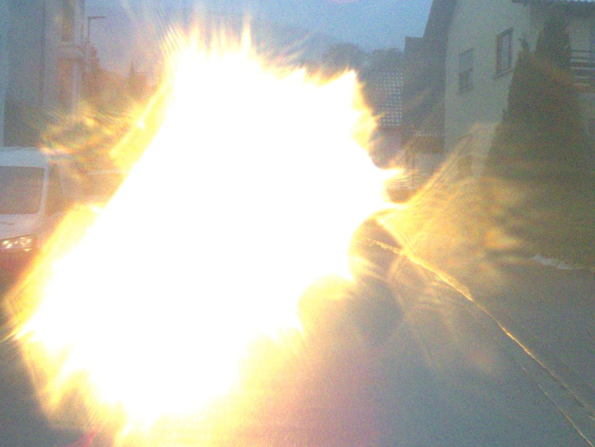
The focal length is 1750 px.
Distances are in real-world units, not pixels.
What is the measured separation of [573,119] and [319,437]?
115ft

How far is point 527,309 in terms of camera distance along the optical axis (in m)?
18.7

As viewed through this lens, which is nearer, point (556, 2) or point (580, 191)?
point (580, 191)

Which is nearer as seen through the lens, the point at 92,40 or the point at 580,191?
the point at 580,191

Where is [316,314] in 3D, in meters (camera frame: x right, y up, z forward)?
(0.21, -0.96, 18.56)

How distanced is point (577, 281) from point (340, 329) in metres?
7.14

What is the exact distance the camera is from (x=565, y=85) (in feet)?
146

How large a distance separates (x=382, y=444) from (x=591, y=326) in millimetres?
7262

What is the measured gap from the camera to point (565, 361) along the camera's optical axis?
13.6 m

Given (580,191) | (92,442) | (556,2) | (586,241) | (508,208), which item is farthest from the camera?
(556,2)

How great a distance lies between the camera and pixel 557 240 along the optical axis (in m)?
29.3

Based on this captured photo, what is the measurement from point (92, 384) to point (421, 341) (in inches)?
159

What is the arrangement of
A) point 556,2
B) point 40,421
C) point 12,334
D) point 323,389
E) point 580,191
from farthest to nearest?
point 556,2 → point 580,191 → point 12,334 → point 323,389 → point 40,421

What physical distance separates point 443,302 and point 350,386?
752 cm

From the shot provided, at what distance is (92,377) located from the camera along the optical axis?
13.1m

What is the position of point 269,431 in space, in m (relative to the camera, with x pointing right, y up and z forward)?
(-0.17, -1.22, 10.34)

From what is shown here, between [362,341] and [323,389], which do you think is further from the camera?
[362,341]

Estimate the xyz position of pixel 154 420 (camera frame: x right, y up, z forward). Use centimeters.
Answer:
(-88, -121, 1086)

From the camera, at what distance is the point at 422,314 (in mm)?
18481

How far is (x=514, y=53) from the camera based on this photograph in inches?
2141

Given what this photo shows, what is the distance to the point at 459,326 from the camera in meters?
17.0

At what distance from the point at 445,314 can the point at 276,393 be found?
6549 mm

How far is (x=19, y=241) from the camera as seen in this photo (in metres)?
18.2
